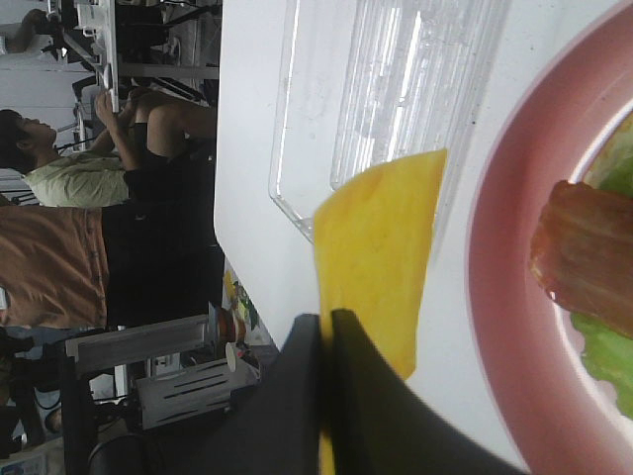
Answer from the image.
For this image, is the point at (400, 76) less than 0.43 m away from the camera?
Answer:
yes
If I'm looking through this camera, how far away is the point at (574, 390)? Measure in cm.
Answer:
20.1 cm
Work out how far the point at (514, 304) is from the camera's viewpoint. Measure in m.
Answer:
0.217 m
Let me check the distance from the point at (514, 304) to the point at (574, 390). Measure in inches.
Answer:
1.6 in
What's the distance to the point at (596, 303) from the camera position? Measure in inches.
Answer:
6.6 in
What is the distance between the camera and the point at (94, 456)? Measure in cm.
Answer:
50.6 cm
